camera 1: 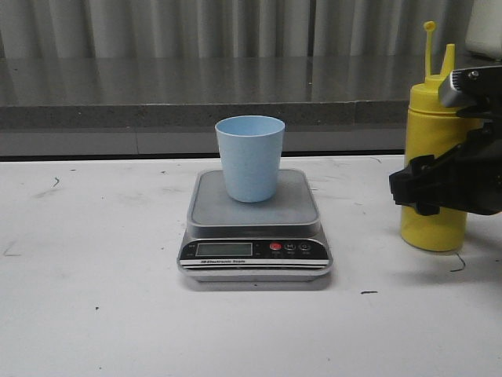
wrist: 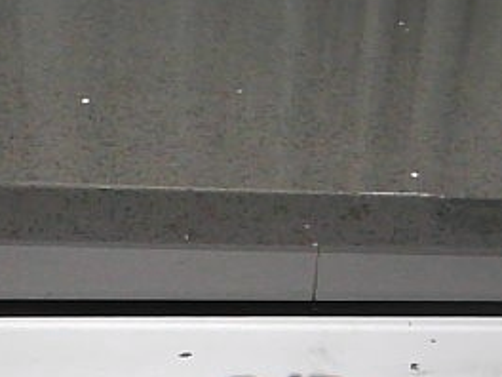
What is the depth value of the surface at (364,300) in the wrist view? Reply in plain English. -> 24.9 inches from the camera.
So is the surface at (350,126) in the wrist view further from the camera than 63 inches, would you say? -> nope
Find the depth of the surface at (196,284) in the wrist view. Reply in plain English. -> 24.3 inches.
